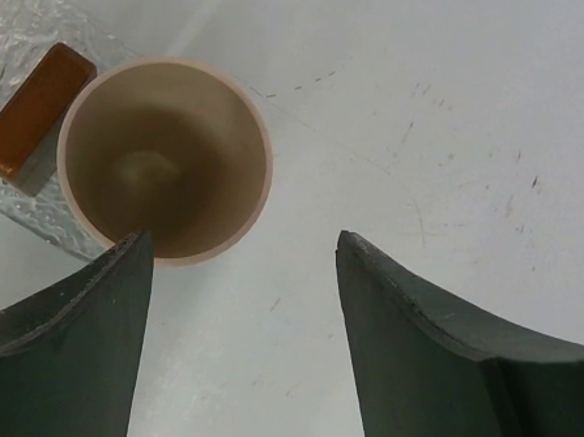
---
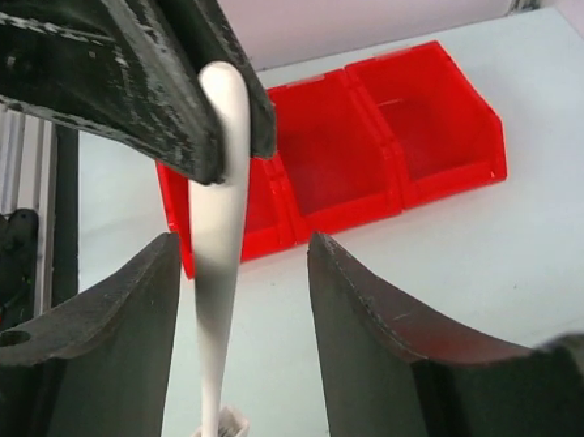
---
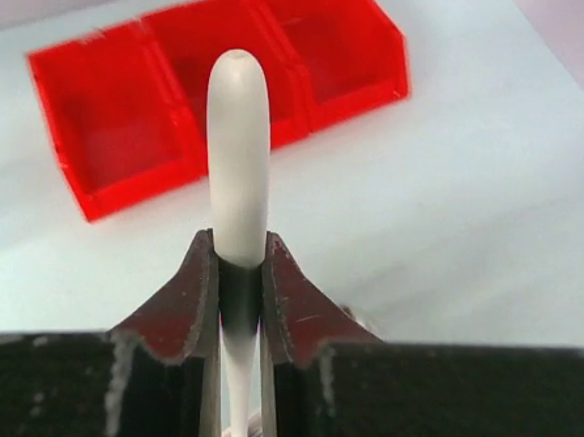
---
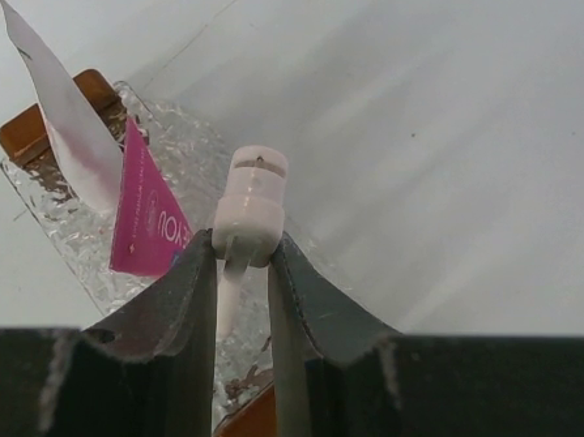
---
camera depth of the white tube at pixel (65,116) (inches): 6.2
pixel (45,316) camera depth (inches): 11.4
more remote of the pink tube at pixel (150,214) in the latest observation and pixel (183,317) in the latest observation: pink tube at pixel (150,214) in the latest observation
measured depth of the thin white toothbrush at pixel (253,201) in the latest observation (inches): 4.9
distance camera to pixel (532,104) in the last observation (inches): 13.8
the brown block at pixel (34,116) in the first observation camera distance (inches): 7.7
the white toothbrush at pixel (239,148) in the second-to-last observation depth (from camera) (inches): 4.1
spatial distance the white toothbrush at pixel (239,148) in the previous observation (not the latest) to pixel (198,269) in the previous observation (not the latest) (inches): 1.1
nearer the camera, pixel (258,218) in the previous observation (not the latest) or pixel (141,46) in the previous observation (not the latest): pixel (258,218) in the previous observation (not the latest)
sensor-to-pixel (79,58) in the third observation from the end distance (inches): 4.9
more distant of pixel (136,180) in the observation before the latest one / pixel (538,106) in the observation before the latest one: pixel (538,106) in the observation before the latest one
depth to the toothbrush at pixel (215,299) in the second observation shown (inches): 5.5
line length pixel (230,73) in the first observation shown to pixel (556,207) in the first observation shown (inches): 9.9
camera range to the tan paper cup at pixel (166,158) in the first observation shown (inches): 11.0
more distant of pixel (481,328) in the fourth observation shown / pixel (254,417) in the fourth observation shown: pixel (481,328) in the fourth observation shown
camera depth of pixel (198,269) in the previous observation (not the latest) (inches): 4.3
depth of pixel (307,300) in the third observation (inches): 3.7
